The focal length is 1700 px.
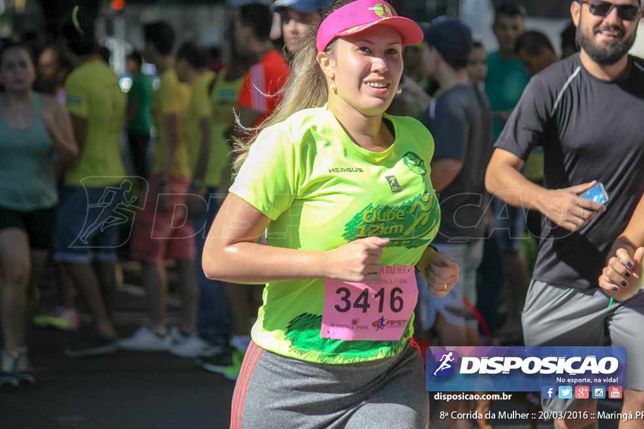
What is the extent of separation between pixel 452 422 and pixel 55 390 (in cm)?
248

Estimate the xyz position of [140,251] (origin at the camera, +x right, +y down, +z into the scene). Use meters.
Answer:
(-1.18, 0.24, 11.07)

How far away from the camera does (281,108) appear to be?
5.21 metres

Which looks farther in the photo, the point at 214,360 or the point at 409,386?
the point at 214,360

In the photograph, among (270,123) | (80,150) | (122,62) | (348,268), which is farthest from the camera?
(122,62)

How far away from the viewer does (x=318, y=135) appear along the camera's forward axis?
457 cm

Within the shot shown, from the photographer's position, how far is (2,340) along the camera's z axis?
11.0 metres

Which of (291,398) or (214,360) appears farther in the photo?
(214,360)

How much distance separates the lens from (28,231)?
31.6ft

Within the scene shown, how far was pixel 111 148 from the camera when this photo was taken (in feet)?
33.6

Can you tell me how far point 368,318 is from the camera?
4641 mm

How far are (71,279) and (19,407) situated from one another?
7.70 ft

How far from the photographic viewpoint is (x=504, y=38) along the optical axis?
9919 millimetres

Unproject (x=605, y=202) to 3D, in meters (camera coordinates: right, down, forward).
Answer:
(0.96, -0.04, 5.78)

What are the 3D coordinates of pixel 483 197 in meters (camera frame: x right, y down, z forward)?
(0.82, -0.09, 8.70)

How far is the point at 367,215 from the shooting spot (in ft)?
14.8

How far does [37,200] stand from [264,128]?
481cm

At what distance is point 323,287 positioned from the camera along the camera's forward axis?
15.1ft

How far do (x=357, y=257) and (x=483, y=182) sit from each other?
4.32 metres

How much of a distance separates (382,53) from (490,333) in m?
5.15

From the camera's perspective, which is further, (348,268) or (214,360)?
(214,360)

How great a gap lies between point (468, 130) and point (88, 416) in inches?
92.0

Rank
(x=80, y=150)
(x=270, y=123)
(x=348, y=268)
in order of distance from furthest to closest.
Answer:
(x=80, y=150) → (x=270, y=123) → (x=348, y=268)
